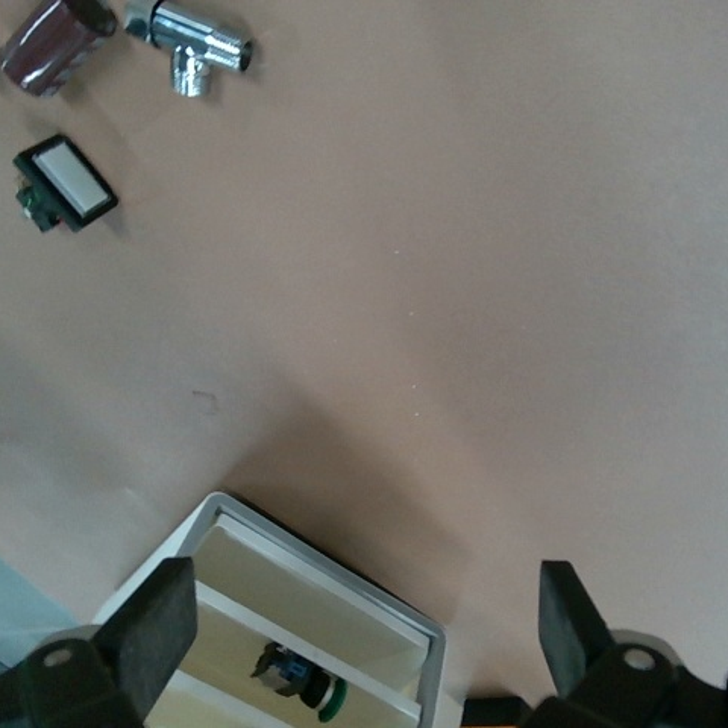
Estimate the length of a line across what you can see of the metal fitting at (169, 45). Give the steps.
Real span ≈ 5.4 cm
Opposite edges: (126, 29), (234, 71)
Span in the image = √((234 − 126)² + (71 − 29)²) = 116 px
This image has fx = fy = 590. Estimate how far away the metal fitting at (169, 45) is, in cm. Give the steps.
Distance from the camera = focal length × real span ÷ span in the image = 590 × 5.4 ÷ 116 = 27.5 cm
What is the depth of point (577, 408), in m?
0.383
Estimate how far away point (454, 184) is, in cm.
31.2
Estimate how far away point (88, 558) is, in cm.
70.0
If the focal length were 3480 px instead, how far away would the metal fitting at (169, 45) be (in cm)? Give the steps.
Distance from the camera = focal length × real span ÷ span in the image = 3480 × 5.4 ÷ 116 = 162.0 cm
